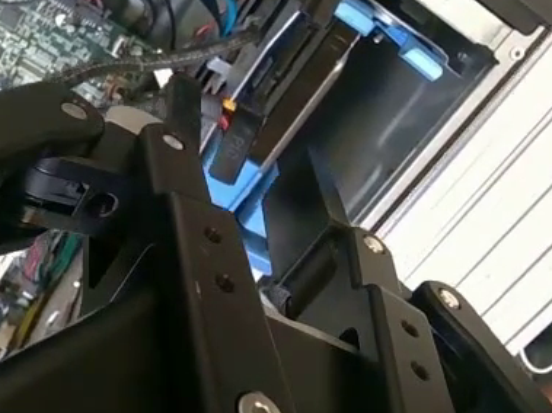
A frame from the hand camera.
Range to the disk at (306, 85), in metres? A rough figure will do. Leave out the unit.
0.22
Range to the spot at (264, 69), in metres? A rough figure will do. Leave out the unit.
0.22
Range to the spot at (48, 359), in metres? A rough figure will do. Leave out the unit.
0.07
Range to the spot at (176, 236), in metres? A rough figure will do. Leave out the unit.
0.09
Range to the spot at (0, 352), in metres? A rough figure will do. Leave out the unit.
0.41
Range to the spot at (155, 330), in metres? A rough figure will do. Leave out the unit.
0.08
